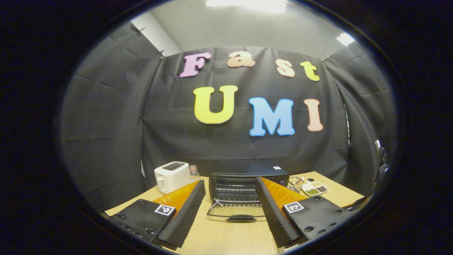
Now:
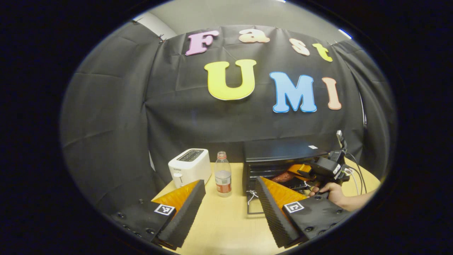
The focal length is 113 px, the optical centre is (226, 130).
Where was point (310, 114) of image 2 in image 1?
[288, 137]
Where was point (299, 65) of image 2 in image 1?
[281, 88]
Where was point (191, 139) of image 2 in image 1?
[177, 154]
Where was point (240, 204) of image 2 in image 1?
[206, 209]
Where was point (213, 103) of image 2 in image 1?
[198, 124]
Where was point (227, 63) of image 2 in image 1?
[212, 89]
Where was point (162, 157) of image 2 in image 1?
[152, 166]
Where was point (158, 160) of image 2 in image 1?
[148, 168]
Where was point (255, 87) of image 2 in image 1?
[234, 113]
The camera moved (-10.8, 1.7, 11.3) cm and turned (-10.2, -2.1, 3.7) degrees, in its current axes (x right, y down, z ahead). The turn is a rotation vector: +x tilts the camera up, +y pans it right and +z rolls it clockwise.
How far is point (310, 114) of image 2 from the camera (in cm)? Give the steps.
In image 1: (288, 137)
Lens distortion: too large to triangulate
Estimated depth ~ 65.2 cm
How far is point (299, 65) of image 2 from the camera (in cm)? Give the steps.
In image 1: (281, 88)
Lens distortion: too large to triangulate
Estimated depth ~ 59.7 cm
